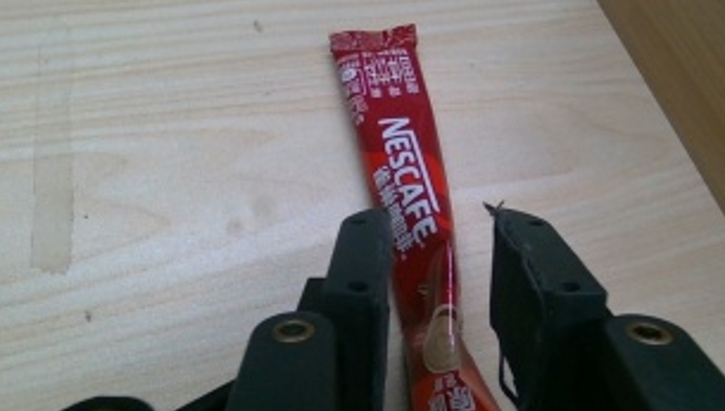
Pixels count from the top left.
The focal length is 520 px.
depth to point (538, 364): 7.5 cm
viewer distance to the sachet at (407, 203): 12.3 cm
far object point (272, 276) vs point (36, 79): point (36, 79)
camera proximity point (692, 352) vs point (172, 357): point (692, 352)
point (319, 329) depth (from camera): 7.0 cm
